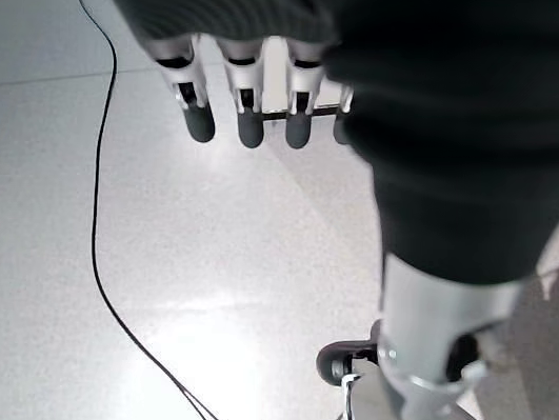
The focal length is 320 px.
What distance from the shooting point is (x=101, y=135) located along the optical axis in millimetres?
710

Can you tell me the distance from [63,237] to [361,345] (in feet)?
1.90

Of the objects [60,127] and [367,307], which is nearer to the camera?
[367,307]

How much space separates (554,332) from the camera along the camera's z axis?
1.519ft

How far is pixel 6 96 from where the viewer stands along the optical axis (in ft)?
2.58

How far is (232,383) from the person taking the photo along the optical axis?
480 millimetres

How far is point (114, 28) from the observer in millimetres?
838

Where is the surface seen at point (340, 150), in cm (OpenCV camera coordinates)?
(11.6, -11.2, 63.8)

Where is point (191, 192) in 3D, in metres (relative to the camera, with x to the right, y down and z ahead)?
(-0.172, -0.033, 0.633)

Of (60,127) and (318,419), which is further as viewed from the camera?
(60,127)

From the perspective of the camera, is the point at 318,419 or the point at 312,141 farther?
the point at 312,141

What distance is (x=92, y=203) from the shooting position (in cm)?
64.2

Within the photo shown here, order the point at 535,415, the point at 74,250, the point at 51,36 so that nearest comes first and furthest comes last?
the point at 535,415 → the point at 74,250 → the point at 51,36

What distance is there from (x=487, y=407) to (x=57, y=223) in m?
0.80

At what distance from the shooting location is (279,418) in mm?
451

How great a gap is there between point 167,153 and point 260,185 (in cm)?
20.9

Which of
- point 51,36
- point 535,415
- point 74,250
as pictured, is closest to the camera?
point 535,415

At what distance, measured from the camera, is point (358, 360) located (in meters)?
0.42

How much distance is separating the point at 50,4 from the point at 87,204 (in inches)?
24.01

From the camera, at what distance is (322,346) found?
19.33 inches

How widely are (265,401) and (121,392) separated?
23.7 centimetres

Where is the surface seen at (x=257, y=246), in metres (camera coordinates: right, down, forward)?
(-0.040, 0.067, 0.573)

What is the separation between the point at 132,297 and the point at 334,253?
14.38 inches
